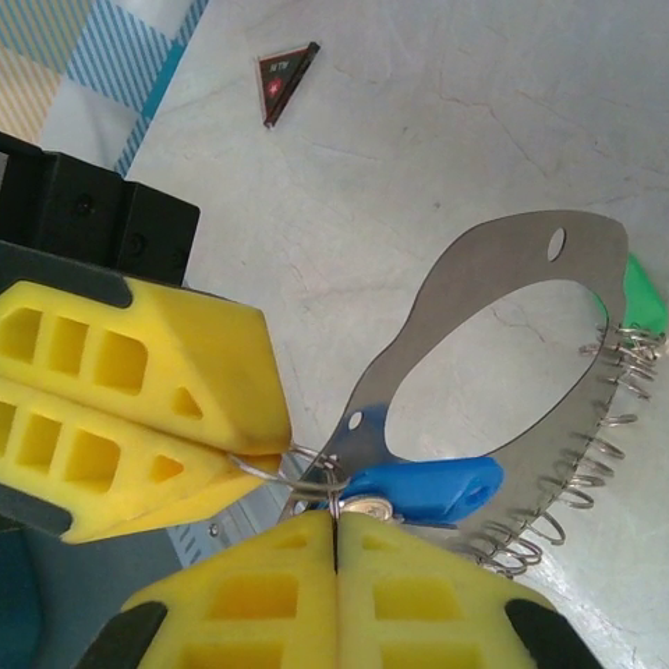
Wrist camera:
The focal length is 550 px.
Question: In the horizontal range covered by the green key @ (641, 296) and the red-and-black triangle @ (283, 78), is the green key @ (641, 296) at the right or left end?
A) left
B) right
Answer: B

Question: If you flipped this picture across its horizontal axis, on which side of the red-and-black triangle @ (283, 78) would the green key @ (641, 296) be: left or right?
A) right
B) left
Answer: A

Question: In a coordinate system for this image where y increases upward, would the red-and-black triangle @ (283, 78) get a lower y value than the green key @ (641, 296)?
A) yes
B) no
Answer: B

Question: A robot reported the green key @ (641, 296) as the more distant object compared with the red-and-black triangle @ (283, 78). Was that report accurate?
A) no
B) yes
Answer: A

